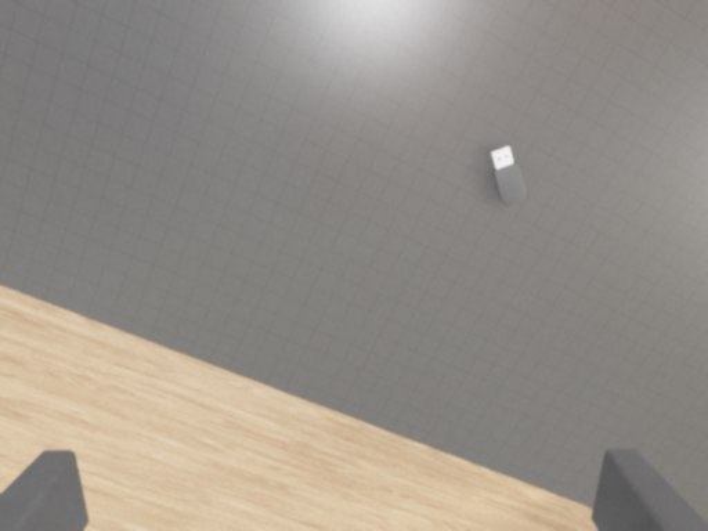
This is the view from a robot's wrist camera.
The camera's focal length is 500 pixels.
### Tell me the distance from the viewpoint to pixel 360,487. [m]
roughly 1.29 m

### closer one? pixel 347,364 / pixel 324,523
pixel 347,364

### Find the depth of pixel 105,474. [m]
roughly 1.25 m

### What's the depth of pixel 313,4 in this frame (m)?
roughly 0.31 m

